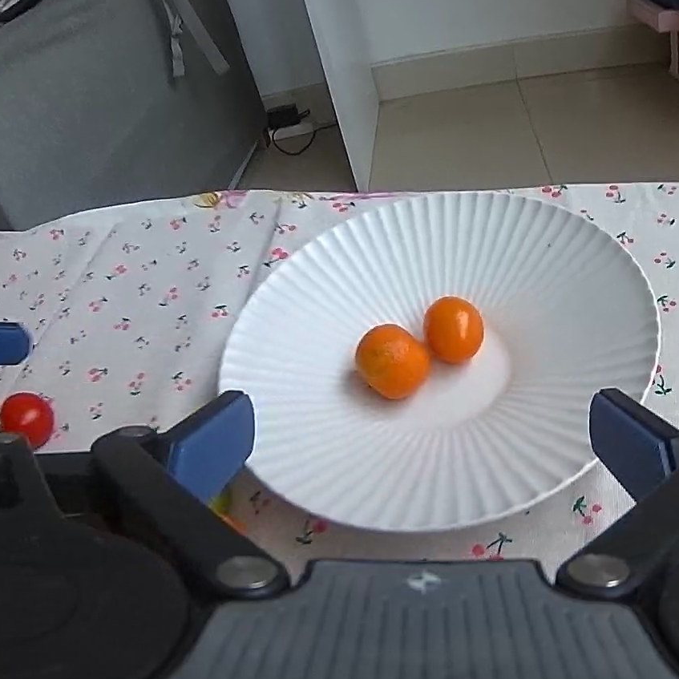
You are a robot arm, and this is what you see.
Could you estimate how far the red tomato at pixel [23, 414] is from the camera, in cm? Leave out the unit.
30.2
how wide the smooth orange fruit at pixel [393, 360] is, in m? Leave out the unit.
0.036
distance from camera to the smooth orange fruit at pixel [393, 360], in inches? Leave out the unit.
10.8
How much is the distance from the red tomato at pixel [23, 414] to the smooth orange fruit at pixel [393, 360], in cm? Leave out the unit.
24.0
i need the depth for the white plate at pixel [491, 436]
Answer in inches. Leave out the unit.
10.2
